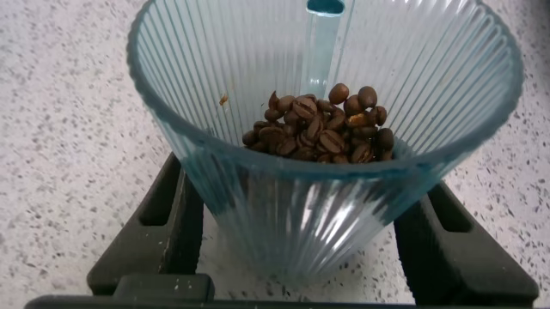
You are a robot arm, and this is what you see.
Q1. What is the distance between the camera and point x=165, y=152? [cm]
A1. Point x=165, y=152 sits about 17.3 centimetres away.

Q2. At what distance from the camera does point x=391, y=79 appear? [cm]
A2. The depth is 11.3 centimetres.

Q3. Who's farther from the camera here, point x=17, y=182 or point x=274, y=288?
A3. Point x=17, y=182 sits farther back.

